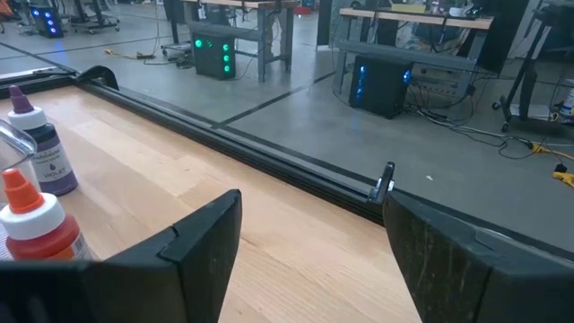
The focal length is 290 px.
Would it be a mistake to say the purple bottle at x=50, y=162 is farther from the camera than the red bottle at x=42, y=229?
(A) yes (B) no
B
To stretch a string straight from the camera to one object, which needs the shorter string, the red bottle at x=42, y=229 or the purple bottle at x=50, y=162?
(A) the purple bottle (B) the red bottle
B
